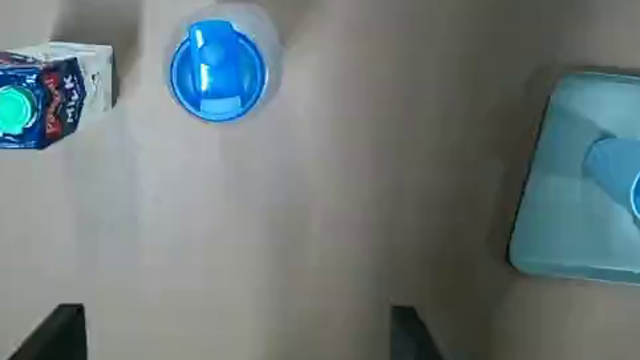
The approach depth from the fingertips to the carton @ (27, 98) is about 27 cm.
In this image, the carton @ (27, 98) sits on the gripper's left.
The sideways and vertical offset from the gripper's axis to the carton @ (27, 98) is 19 cm to the left and 5 cm up.
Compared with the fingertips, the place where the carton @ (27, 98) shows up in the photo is higher.
